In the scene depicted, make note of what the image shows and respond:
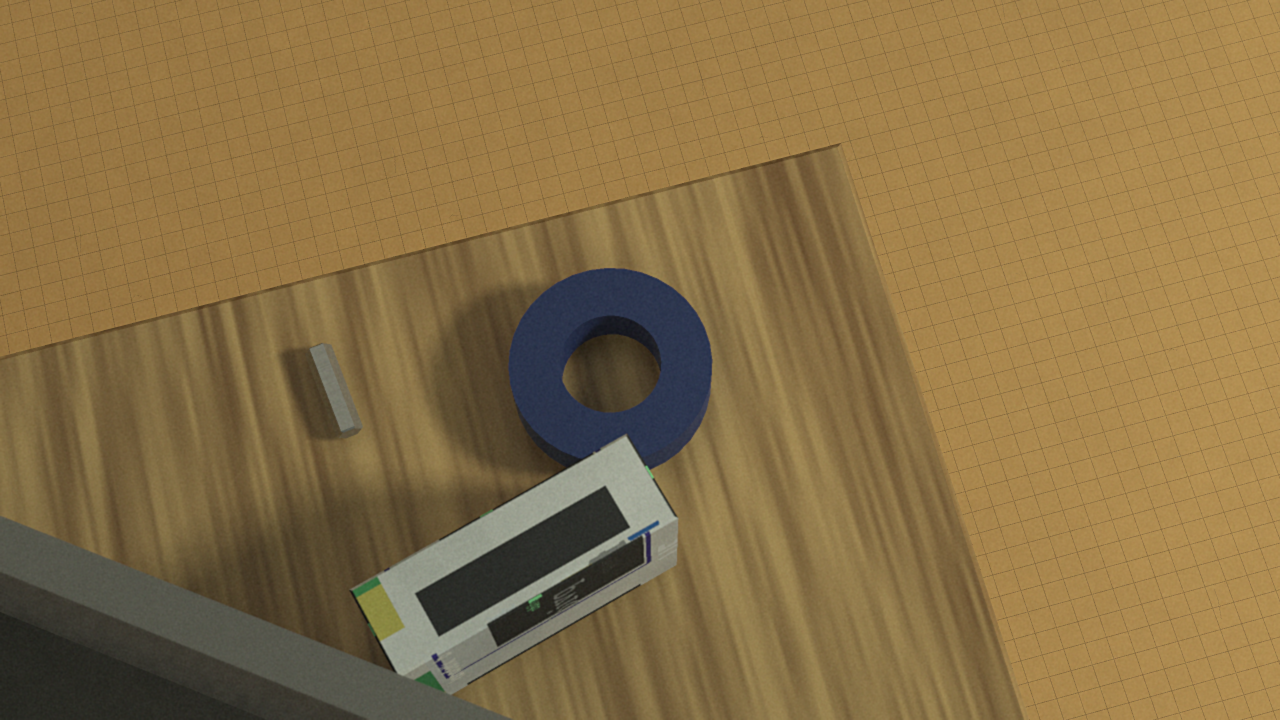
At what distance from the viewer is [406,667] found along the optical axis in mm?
553

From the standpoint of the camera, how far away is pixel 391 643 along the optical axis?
0.555 meters

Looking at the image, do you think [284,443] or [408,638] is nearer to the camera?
[408,638]

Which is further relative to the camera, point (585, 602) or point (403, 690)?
point (585, 602)

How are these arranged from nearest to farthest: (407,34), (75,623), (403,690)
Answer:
(403,690) → (75,623) → (407,34)

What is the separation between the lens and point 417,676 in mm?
565

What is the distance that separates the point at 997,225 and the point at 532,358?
0.763m

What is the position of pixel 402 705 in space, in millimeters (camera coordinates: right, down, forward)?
(-53, 77, 447)

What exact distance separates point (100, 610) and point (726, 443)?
24.1cm

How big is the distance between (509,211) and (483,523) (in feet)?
2.601

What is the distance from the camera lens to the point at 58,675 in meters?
0.617

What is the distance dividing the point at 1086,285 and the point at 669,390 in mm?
756

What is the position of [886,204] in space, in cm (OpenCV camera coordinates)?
(16.5, -10.4, 134.2)

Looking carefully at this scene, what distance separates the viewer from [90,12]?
139.1 cm

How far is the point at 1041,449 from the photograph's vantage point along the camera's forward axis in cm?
129.0

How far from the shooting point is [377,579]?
561 mm

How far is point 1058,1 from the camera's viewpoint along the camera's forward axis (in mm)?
1386
